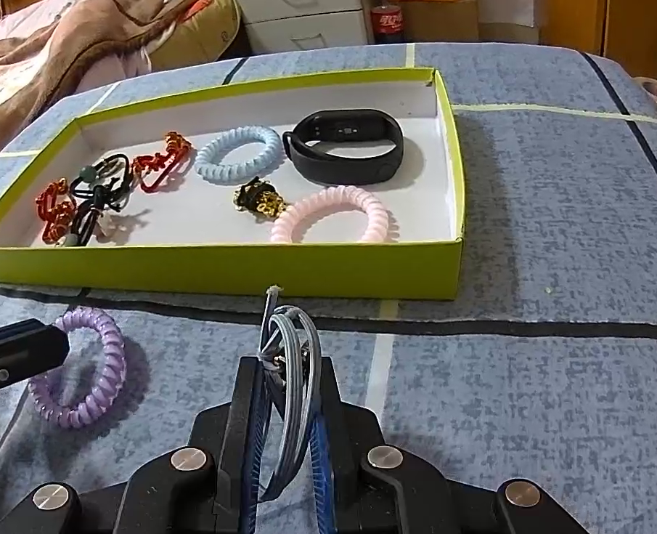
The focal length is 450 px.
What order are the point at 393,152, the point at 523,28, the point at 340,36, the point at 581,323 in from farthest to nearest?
the point at 523,28 > the point at 340,36 > the point at 393,152 > the point at 581,323

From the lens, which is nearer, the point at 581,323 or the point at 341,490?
the point at 341,490

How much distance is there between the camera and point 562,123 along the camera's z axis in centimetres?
24.2

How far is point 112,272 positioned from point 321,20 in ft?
4.174

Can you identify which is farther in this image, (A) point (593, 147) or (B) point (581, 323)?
(A) point (593, 147)

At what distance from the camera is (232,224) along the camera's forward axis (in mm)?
223

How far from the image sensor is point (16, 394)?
0.169 meters

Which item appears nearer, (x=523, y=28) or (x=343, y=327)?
(x=343, y=327)

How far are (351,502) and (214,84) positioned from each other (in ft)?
1.183

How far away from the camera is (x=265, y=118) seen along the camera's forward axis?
0.284m

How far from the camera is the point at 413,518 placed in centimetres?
6.3

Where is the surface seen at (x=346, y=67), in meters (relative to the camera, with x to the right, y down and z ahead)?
(0.017, -0.154, 0.324)

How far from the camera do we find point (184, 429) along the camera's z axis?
152 millimetres

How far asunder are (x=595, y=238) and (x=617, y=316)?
0.142 feet

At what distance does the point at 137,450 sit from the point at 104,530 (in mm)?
96

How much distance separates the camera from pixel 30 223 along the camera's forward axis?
10.21 inches

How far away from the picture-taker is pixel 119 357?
0.165 metres

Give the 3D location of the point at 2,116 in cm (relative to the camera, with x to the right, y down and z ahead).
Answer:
(-60.5, -28.5, 64.1)

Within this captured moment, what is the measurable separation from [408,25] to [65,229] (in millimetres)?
1459

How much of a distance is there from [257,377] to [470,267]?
112mm

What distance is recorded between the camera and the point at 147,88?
387 millimetres

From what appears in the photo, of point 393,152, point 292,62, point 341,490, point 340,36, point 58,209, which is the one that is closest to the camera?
point 341,490

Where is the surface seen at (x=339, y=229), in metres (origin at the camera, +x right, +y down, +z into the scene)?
(0.005, -0.017, 0.208)
